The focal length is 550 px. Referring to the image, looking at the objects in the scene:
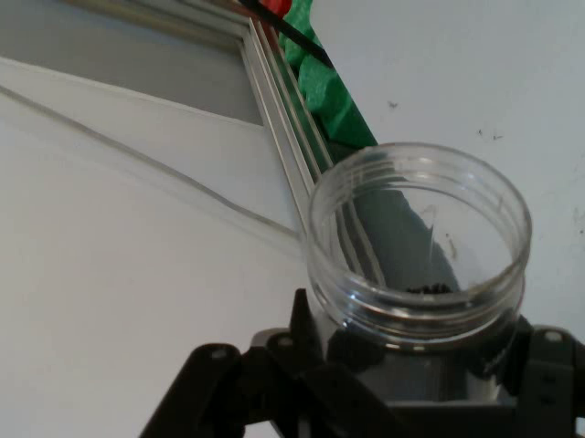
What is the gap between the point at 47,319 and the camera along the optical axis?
0.509 m

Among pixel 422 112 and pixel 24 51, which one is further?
pixel 24 51

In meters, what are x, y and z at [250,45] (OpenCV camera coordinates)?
(-0.078, -0.324, 1.033)

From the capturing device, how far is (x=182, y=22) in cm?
102.4

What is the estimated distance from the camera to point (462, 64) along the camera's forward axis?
0.481 metres

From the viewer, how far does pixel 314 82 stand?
851 mm

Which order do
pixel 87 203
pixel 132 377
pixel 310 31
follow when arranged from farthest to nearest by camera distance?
pixel 310 31 → pixel 87 203 → pixel 132 377

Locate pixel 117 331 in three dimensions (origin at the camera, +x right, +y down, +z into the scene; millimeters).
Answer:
(-167, 108, 530)

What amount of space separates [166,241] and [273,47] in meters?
0.505

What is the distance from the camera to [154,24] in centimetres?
99.0

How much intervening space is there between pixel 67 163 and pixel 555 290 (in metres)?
0.542

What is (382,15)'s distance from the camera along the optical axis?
608 millimetres

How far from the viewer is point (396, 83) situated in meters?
0.565

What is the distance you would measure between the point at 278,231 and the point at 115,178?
0.218m

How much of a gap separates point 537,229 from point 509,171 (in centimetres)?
5.3

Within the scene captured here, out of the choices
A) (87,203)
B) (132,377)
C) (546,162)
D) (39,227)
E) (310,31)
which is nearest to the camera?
(546,162)

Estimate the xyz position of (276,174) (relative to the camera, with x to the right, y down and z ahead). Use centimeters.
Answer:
(-2.5, -6.8, 84.0)

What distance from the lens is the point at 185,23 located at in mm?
1027

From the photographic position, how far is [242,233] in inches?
28.06

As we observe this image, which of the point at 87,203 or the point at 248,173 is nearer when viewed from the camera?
the point at 87,203

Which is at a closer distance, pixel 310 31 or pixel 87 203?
pixel 87 203

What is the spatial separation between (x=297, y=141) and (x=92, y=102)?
285 mm
